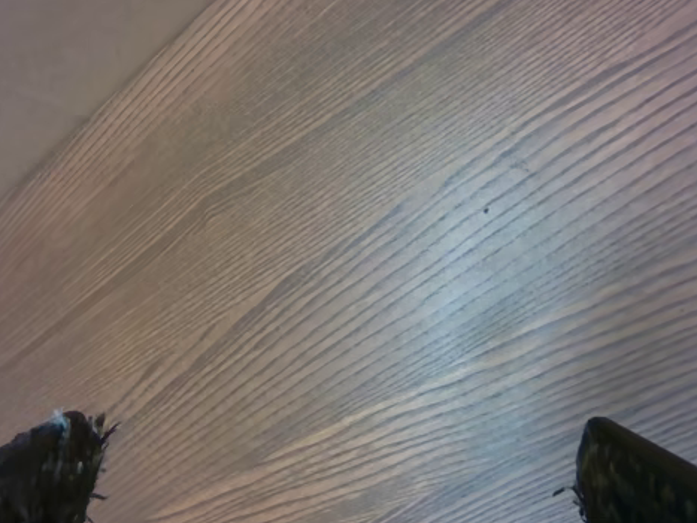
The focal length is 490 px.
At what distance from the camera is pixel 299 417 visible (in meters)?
0.38

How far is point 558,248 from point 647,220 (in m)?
0.05

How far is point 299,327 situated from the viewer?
1.272ft

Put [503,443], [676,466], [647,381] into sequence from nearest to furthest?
[676,466] < [647,381] < [503,443]

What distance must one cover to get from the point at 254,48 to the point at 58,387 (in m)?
0.38

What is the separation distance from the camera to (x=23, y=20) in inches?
14.67

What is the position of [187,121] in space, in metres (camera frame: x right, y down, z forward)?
(-0.147, -0.127, 0.438)

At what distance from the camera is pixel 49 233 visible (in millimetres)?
498

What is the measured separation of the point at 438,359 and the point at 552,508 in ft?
0.39

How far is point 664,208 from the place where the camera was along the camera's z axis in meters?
0.30

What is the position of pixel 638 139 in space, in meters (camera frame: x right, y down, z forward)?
(0.183, -0.077, 0.306)

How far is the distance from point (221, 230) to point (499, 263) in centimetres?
23.2

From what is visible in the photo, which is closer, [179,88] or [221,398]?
[221,398]

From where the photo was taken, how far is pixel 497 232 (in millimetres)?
334

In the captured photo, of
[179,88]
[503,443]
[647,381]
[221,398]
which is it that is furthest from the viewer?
[179,88]

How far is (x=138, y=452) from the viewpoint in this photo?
0.44 m

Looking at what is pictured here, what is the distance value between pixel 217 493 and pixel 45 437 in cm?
37.7

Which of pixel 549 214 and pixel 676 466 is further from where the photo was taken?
pixel 549 214

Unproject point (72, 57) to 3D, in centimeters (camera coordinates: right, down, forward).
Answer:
(-24.3, -17.9, 42.0)

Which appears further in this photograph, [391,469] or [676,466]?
[391,469]

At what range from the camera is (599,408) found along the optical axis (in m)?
0.31

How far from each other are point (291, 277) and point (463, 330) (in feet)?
0.46

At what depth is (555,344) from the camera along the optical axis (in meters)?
0.32
